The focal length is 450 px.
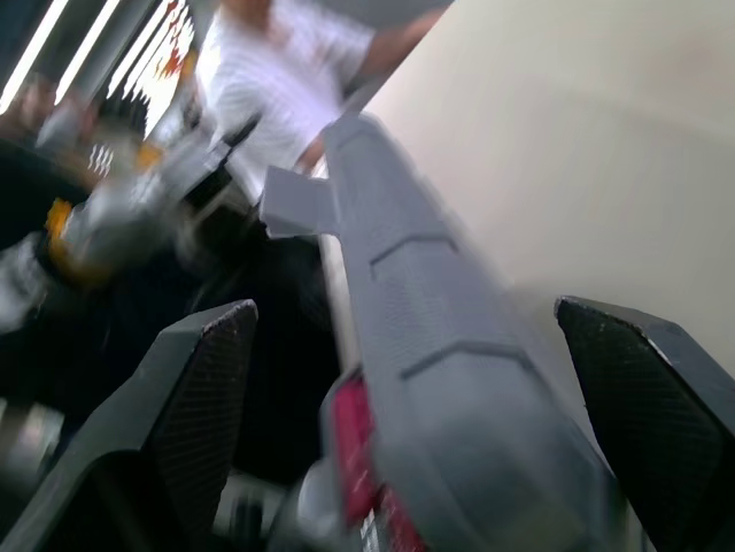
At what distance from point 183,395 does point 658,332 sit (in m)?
0.074

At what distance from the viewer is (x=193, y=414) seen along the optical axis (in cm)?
6.8

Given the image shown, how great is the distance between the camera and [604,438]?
0.080 metres

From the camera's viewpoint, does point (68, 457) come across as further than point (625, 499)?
No

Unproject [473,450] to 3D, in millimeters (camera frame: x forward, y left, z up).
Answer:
(77, -18, -30)

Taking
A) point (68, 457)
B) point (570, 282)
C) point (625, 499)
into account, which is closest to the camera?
point (68, 457)

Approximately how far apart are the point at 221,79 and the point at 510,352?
3.255ft

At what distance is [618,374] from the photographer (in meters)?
0.077

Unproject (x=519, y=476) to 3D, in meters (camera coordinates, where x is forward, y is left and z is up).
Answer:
(0.075, -0.025, -0.034)

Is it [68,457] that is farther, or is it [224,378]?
[224,378]

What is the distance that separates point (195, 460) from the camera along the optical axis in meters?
0.067

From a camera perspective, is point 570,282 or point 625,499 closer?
point 625,499

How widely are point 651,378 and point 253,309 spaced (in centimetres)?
7.7

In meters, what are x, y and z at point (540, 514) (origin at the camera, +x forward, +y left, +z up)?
(0.073, -0.028, -0.039)

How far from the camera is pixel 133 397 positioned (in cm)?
6.2

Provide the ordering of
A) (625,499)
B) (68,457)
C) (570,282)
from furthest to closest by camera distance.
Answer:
(570,282) > (625,499) > (68,457)

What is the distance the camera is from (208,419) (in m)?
0.073

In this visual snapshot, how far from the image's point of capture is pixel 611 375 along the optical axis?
0.259 ft

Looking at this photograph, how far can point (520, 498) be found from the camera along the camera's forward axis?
0.240 feet

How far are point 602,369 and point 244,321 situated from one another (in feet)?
0.232

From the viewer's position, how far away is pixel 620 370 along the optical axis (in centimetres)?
7.6

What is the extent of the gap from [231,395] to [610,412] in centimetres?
6.9

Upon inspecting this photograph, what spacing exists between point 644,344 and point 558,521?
0.105ft
